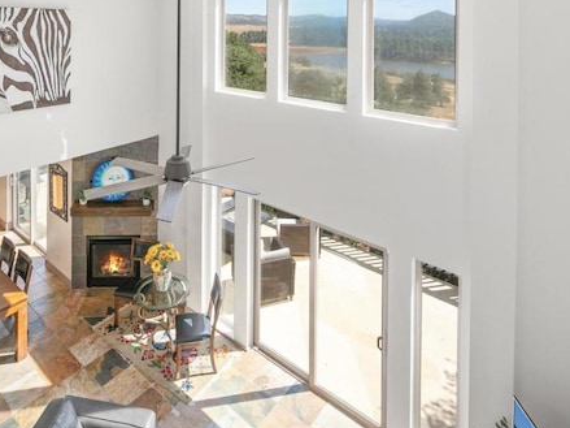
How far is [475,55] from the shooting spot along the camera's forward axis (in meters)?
3.85

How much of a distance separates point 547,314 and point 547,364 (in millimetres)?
376

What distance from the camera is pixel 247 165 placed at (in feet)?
19.6

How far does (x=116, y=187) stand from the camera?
314 centimetres

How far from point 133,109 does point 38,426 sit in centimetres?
401

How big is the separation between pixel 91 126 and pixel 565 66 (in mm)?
4933

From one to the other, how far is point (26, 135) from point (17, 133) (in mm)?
112

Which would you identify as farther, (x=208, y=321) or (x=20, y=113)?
(x=208, y=321)

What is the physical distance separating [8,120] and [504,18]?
4.68 metres

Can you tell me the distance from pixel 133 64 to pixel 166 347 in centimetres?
377

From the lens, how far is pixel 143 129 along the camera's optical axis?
672 cm

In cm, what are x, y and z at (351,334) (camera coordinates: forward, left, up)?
(572, -72, -134)

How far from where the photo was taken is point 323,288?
5874mm

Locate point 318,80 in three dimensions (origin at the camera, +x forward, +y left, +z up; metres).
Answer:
(5.29, -0.35, 1.43)

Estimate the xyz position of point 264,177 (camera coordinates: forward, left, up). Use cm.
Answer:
(581, 25, 43)

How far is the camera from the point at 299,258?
19.9ft

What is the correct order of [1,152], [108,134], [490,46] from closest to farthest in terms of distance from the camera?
[490,46]
[1,152]
[108,134]

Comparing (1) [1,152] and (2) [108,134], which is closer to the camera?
(1) [1,152]

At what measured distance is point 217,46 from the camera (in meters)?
6.21

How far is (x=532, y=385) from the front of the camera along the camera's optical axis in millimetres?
3947

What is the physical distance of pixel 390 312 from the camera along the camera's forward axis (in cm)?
502

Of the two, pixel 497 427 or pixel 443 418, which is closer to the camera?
pixel 497 427

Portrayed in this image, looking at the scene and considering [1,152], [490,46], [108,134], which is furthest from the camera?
[108,134]
